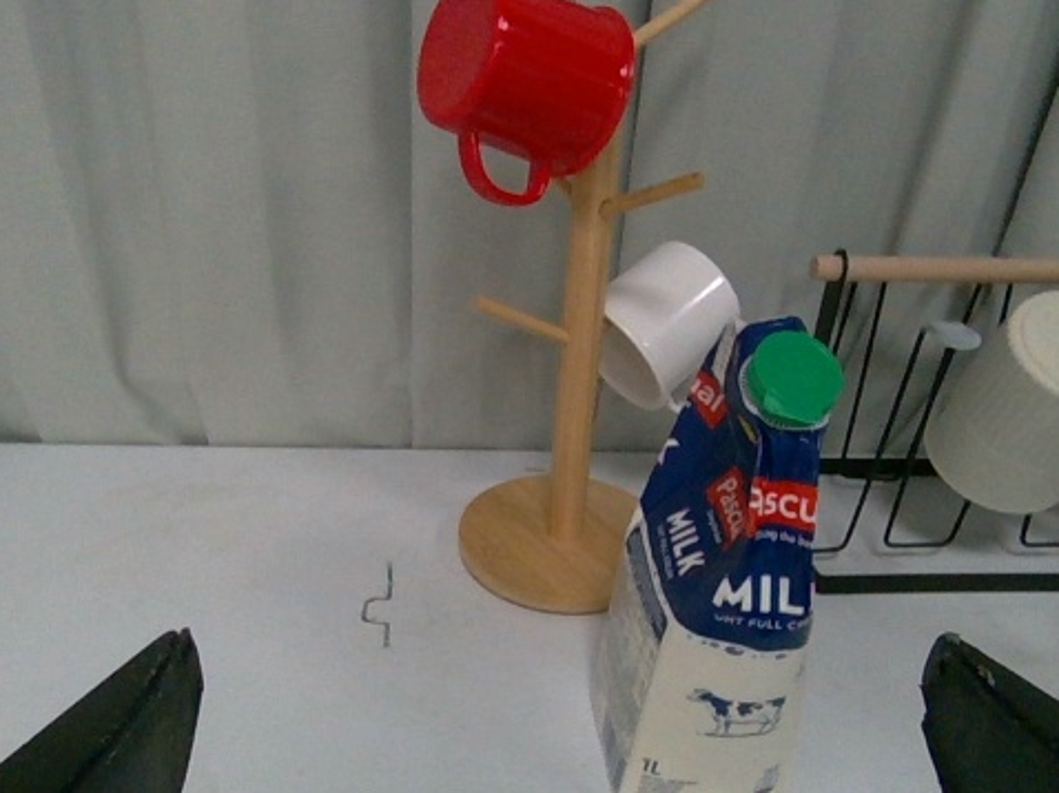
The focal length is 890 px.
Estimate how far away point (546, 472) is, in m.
0.607
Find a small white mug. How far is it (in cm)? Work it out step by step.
Location: (665, 317)
Edge pixels: (616, 391), (703, 255)
Size in pixels = √((703 − 616)² + (391 − 255)²) = 161 px
Actual size ≈ 8.6 cm
Distance from the camera = focal length × actual size ÷ size in pixels = 890 × 8.6 ÷ 161 = 47.5 cm
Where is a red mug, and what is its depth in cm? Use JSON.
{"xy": [519, 67], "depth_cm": 34.2}
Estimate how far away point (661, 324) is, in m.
0.448
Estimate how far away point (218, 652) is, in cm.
45.6
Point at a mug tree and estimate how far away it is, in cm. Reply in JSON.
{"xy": [581, 351], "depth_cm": 45.0}
